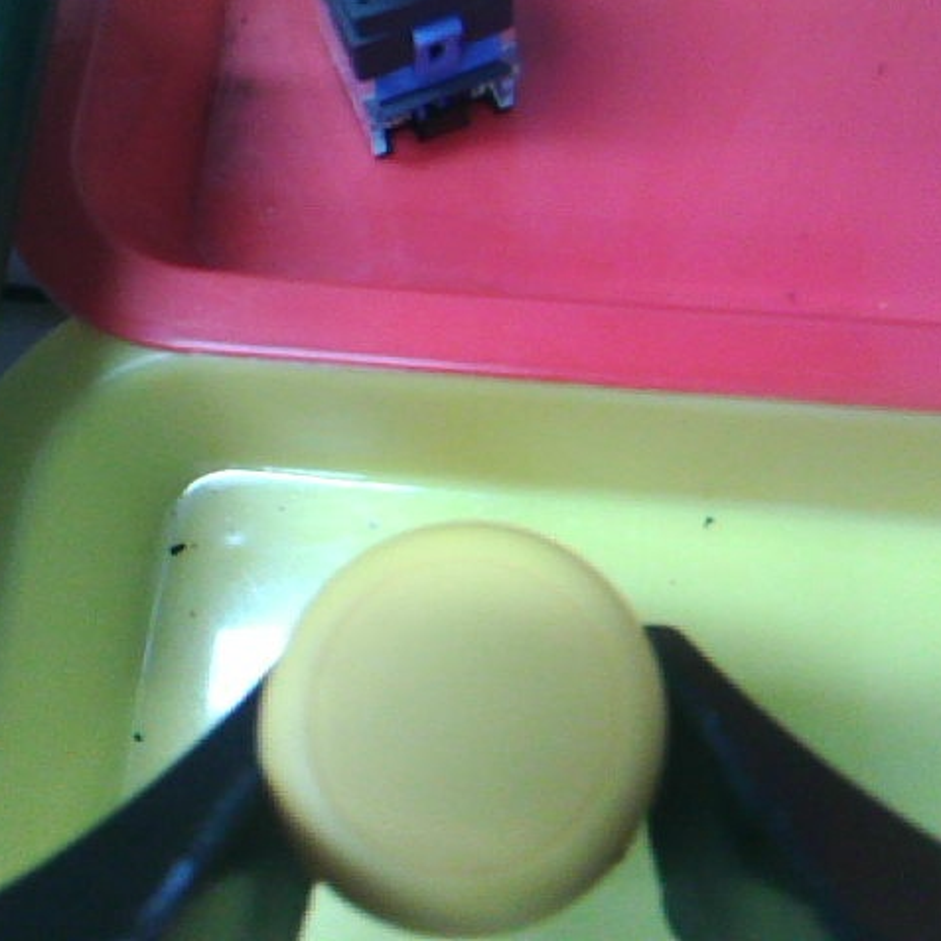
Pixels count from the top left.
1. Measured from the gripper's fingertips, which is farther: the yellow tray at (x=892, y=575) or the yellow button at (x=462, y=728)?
The yellow tray
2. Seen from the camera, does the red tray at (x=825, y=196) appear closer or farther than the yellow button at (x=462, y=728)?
Farther
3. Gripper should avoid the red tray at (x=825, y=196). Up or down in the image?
Down
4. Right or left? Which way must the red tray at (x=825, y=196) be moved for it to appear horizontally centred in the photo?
Left
